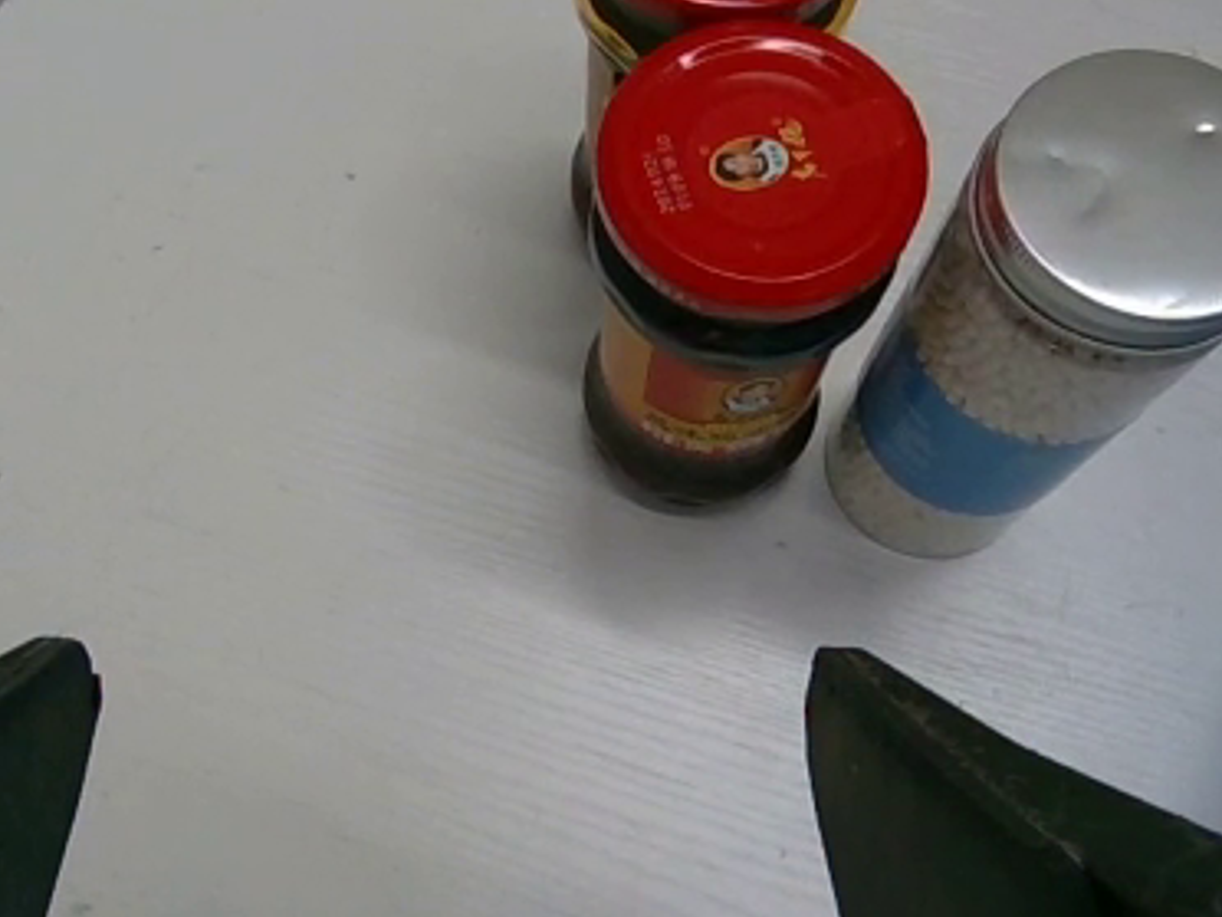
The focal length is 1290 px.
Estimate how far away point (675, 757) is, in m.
0.35
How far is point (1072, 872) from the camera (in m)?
0.08
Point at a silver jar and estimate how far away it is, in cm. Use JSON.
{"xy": [1138, 211], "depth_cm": 22.9}
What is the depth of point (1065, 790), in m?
0.10
